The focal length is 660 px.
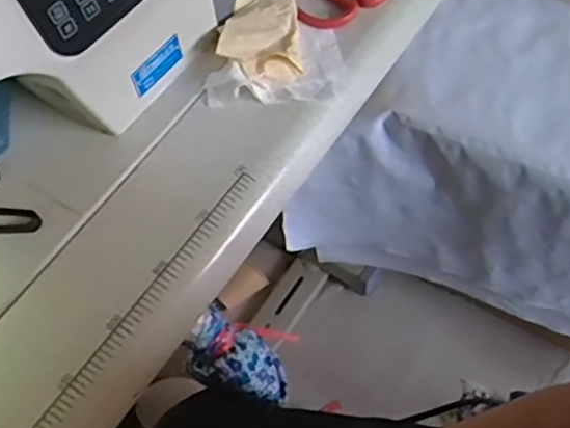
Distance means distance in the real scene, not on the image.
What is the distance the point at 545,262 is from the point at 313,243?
1.258ft

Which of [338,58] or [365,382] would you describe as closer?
[338,58]

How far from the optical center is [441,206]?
0.923m

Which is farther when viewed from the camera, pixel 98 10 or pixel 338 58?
pixel 338 58

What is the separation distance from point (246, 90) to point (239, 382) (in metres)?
0.316

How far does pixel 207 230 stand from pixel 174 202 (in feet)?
0.112

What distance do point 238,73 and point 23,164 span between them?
19.3 cm

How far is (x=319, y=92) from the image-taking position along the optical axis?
585mm

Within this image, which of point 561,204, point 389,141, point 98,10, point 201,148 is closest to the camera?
point 98,10

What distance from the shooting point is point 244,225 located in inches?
21.30

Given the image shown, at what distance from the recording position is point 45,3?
43.8 centimetres

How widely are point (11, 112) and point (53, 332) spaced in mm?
204

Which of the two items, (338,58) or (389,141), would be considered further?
(389,141)

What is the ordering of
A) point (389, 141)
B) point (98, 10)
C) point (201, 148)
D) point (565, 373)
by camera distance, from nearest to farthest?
point (98, 10) → point (201, 148) → point (389, 141) → point (565, 373)

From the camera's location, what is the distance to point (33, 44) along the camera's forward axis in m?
0.450

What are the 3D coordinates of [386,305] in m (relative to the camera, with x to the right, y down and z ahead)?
(0.192, 0.173, 1.238)

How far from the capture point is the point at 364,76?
609mm

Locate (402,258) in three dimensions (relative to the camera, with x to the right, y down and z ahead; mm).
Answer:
(193, 72, 1072)

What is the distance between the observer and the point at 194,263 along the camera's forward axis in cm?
52.5

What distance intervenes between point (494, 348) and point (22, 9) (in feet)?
3.336

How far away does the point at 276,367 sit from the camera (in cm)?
73.5

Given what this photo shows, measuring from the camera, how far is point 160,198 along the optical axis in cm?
53.7

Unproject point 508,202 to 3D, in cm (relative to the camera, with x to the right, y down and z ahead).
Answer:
(29.1, -1.5, 83.7)
